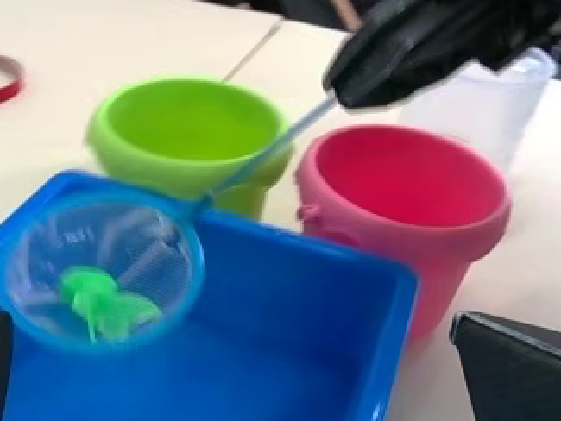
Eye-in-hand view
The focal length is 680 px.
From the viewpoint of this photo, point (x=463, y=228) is 32.8 cm away.
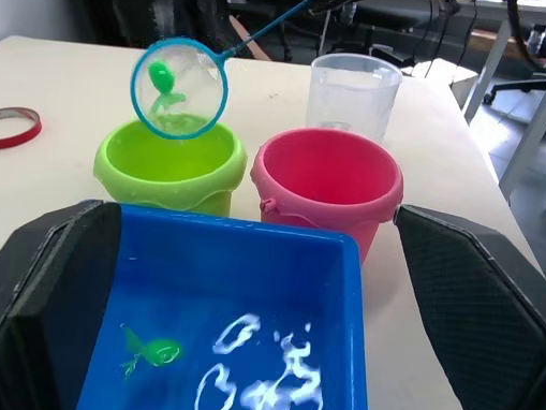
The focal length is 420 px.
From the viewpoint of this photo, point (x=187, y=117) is 30.1 cm away.
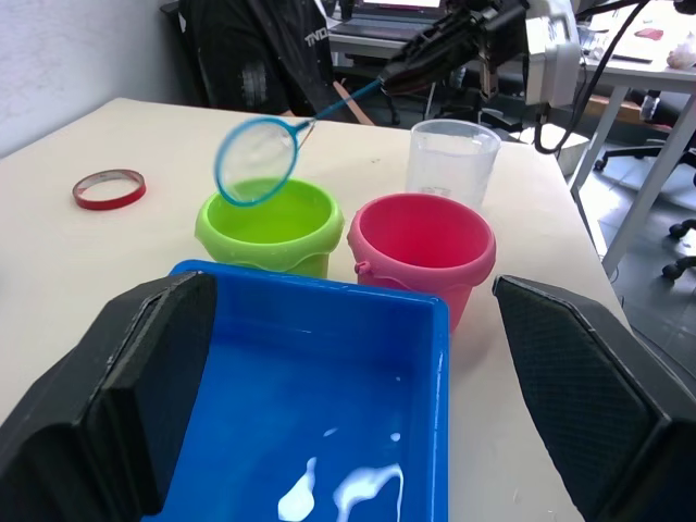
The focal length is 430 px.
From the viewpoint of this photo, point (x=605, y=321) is 6.9 cm away.
